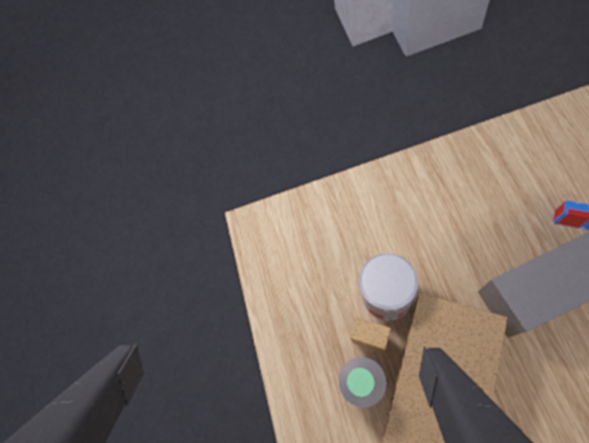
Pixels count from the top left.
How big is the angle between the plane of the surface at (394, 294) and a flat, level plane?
approximately 0 degrees

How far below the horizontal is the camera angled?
approximately 64 degrees

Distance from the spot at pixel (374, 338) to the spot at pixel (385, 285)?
approximately 2.6 inches

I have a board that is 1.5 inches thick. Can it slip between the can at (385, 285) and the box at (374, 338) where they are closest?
nope

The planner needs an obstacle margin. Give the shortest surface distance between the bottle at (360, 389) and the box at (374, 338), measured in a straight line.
approximately 0.6 inches

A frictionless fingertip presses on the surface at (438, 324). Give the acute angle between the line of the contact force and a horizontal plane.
approximately 90 degrees

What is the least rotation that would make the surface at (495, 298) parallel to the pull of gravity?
approximately 1 degree

